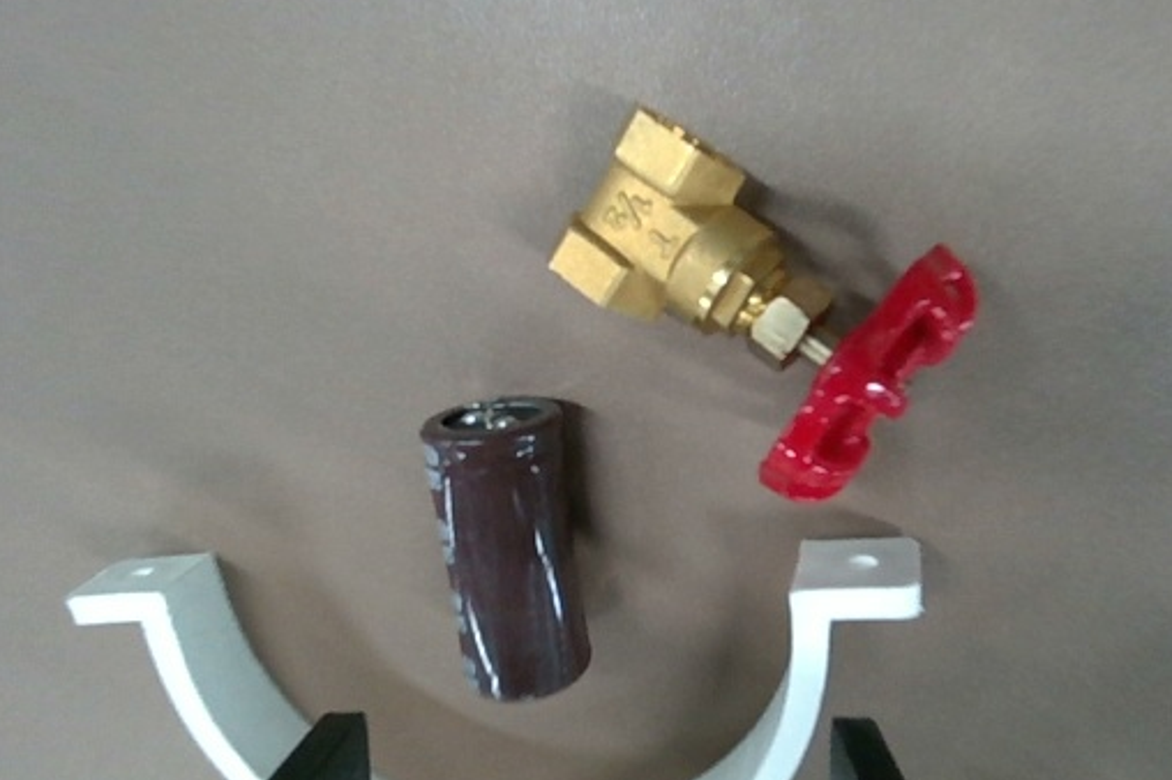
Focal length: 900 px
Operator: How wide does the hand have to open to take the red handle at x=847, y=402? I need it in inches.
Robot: 0.6 in
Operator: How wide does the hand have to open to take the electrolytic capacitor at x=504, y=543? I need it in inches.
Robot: 1.1 in
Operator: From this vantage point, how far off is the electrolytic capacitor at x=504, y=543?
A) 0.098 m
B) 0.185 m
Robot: B
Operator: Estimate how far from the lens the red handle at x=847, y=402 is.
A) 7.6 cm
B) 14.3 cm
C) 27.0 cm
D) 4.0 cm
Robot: B
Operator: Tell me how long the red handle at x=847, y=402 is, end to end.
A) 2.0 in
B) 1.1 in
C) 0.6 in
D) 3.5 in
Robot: A
